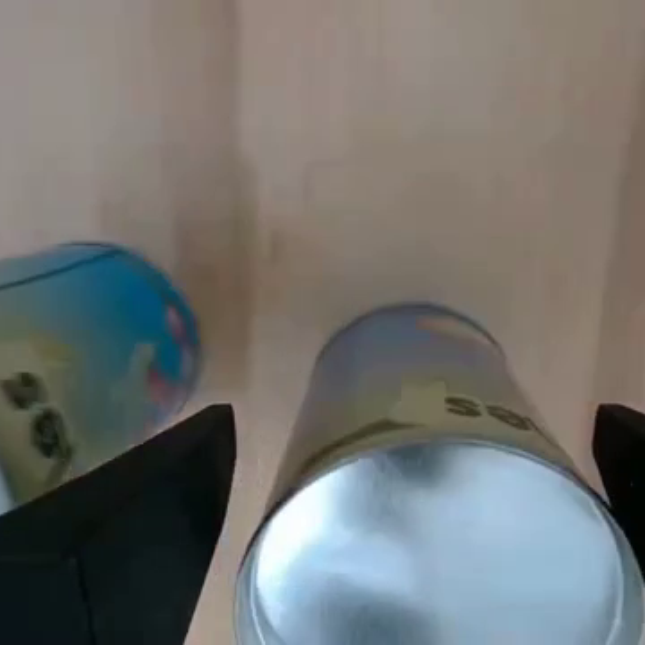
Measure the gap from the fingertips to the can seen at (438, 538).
2.4 centimeters
